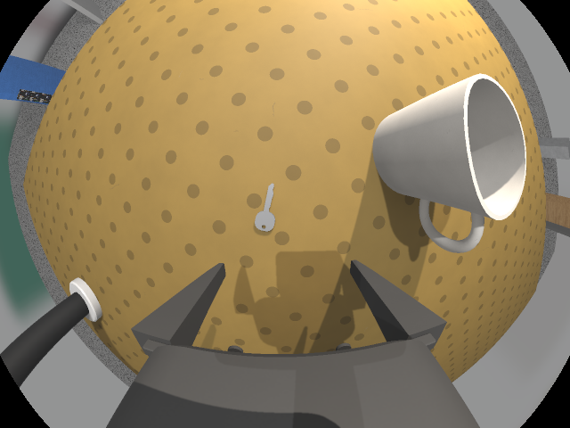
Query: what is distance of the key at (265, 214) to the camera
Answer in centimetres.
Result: I'd estimate 18.1cm.
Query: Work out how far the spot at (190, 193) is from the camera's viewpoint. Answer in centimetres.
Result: 18.1cm from the camera.
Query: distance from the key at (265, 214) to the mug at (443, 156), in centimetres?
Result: About 14.8cm, straight-line.
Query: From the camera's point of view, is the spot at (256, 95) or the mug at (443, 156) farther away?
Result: The more distant is the spot at (256, 95).
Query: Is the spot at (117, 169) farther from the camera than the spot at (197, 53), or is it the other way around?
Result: The spot at (117, 169) is farther.
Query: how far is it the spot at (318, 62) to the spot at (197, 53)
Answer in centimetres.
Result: Roughly 13.0cm in a straight line.
